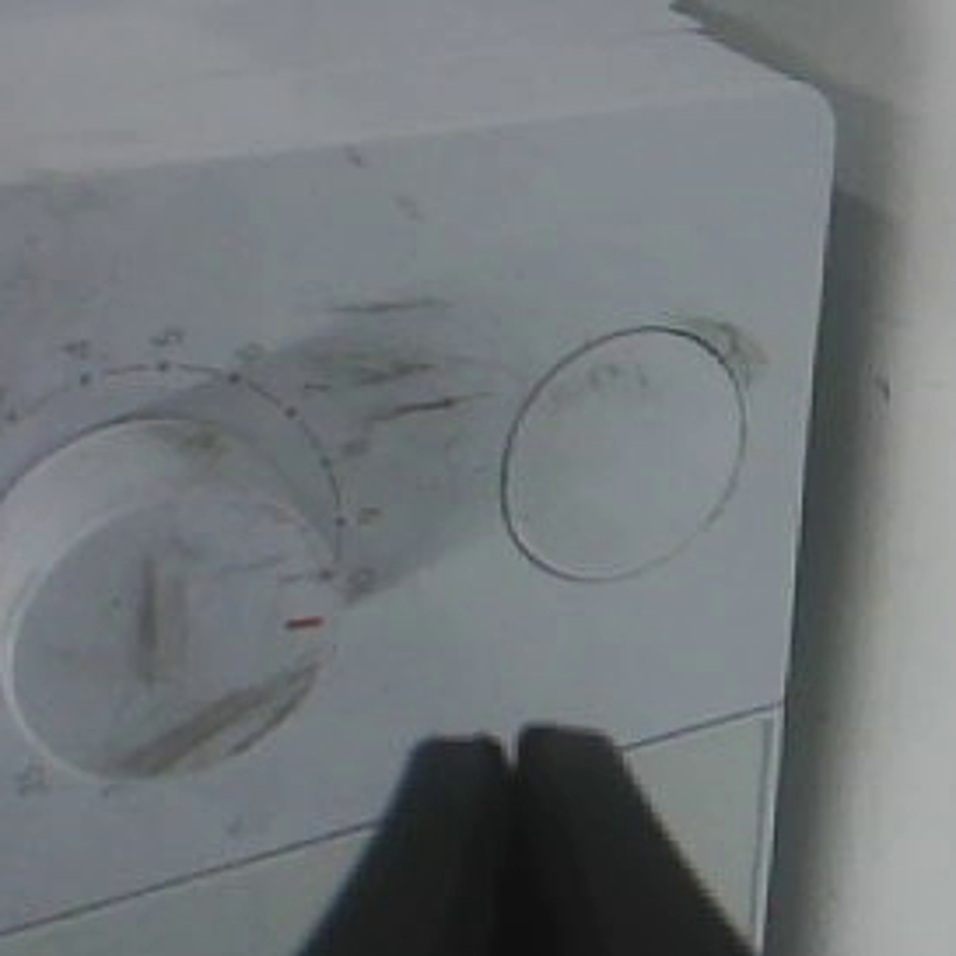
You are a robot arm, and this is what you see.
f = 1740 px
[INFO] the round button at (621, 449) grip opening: 3.6 cm
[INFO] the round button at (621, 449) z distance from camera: 22.8 cm
